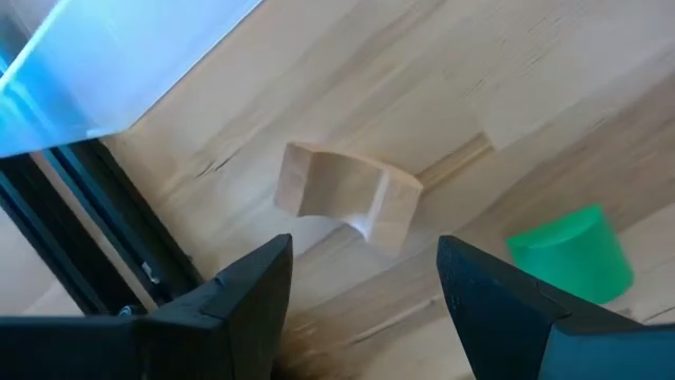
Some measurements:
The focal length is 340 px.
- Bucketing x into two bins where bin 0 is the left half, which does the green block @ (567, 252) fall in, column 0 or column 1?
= column 1
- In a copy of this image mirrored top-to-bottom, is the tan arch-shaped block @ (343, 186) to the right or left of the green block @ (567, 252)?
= left
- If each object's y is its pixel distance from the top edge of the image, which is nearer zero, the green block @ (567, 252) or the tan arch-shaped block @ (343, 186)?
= the tan arch-shaped block
